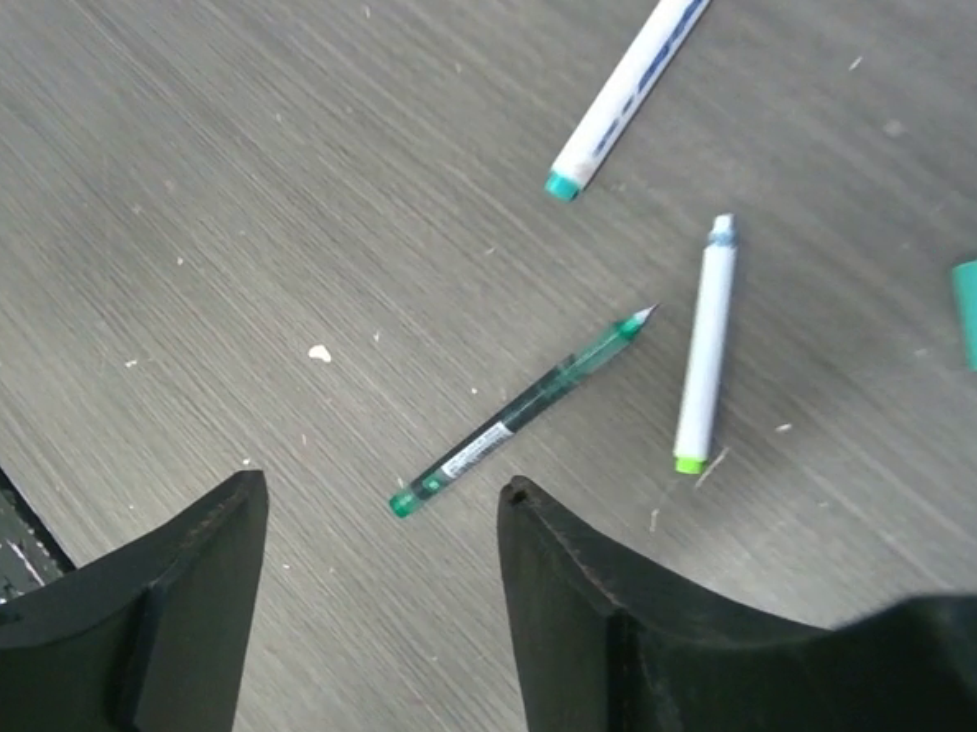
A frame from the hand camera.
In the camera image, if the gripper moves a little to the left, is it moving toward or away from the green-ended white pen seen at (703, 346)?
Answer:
away from
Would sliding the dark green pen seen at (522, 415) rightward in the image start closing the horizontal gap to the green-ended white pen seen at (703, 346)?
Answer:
yes
